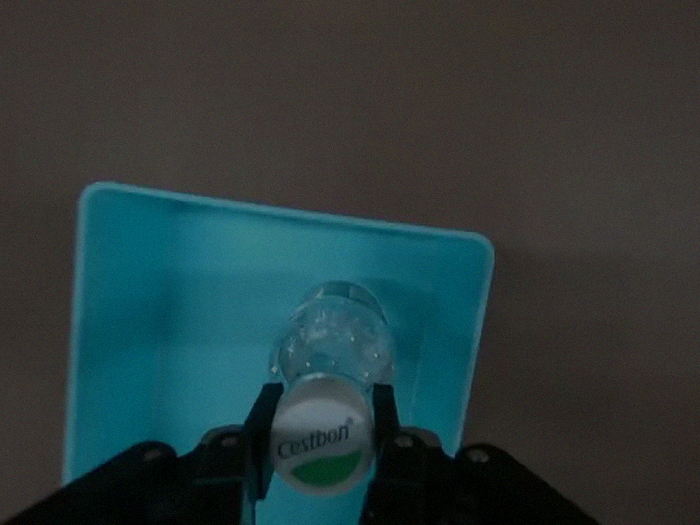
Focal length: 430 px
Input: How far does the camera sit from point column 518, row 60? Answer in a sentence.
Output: In this image, the depth of point column 518, row 60 is roughly 33.1 cm.
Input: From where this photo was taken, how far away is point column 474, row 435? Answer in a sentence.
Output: In camera coordinates, point column 474, row 435 has a depth of 36.8 cm.
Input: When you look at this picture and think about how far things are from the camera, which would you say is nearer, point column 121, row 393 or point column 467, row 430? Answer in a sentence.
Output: Checking point column 121, row 393 against point column 467, row 430, the one with less depth is point column 121, row 393.
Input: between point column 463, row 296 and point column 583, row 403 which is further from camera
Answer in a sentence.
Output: Depth comparison of point column 463, row 296 and point column 583, row 403: the farther is point column 583, row 403.
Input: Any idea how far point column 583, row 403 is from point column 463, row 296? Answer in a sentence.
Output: The straight-line distance between point column 583, row 403 and point column 463, row 296 is 18.3 cm.
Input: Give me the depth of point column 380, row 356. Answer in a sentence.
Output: Relative to the camera, point column 380, row 356 sits at a depth of 17.8 cm.
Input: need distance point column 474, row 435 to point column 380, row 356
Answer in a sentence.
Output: In the real scene, point column 474, row 435 and point column 380, row 356 are separated by 23.9 cm, point to point.
